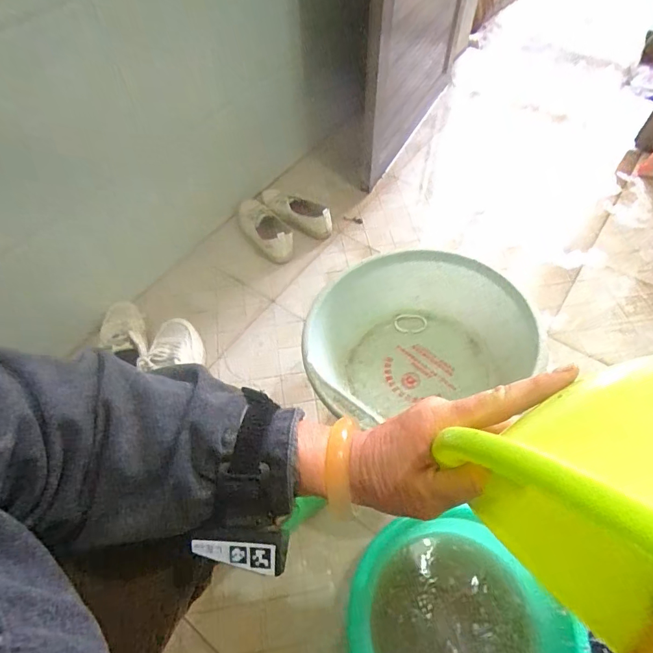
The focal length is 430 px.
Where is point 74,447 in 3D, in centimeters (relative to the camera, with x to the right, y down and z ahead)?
(-16.0, 7.7, 27.1)

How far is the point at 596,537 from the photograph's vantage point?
331 mm

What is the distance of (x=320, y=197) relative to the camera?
55.22 inches

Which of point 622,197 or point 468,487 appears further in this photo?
point 622,197

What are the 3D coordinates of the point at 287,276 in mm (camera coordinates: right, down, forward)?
(-107, -137, 1175)

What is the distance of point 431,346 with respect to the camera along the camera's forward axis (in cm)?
75.9

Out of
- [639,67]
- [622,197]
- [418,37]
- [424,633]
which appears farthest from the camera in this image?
[639,67]

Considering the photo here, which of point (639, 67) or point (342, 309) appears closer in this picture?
point (342, 309)

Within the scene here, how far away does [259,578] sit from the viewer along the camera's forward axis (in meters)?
0.772

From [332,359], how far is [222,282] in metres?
0.508

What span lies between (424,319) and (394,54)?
68.8cm

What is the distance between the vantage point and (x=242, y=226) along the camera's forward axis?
1.259 m

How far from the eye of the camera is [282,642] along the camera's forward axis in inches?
28.81

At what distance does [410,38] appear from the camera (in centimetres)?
107.9

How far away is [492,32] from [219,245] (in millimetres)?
1773

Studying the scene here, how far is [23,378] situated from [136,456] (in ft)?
0.282

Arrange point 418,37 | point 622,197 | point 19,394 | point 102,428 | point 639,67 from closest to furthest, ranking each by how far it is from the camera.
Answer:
point 19,394 → point 102,428 → point 418,37 → point 622,197 → point 639,67

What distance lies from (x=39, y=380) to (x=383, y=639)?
2.271 feet

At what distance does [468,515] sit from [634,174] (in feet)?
4.309

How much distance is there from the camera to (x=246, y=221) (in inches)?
49.90

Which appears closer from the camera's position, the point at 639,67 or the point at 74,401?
the point at 74,401

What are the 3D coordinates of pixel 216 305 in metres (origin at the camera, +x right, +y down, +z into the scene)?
(-0.290, -0.056, 1.122)

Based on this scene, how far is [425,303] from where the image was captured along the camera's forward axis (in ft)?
2.547
